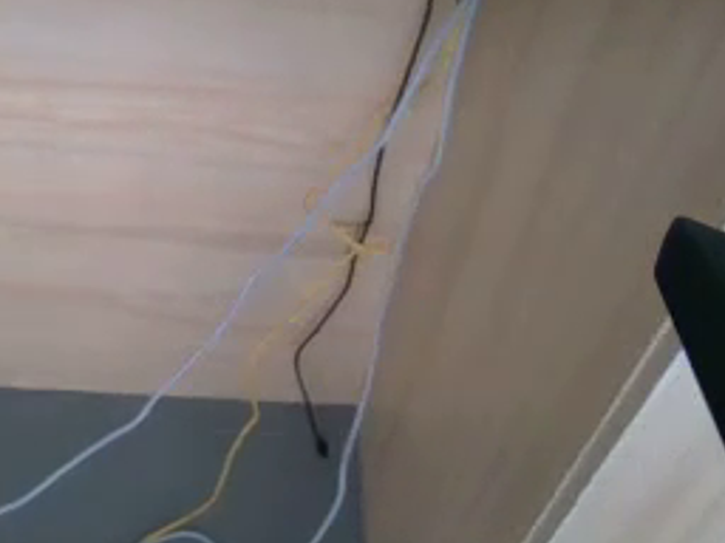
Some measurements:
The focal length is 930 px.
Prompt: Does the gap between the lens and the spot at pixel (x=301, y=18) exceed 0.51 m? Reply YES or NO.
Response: YES

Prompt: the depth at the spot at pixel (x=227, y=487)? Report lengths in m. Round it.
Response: 1.25 m

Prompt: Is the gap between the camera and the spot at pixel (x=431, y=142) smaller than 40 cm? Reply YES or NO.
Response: NO

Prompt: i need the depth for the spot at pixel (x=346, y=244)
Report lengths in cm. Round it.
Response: 113 cm

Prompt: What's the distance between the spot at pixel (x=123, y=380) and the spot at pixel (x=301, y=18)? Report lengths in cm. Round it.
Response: 61 cm

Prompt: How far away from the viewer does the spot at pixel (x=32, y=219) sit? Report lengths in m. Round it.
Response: 1.07 m

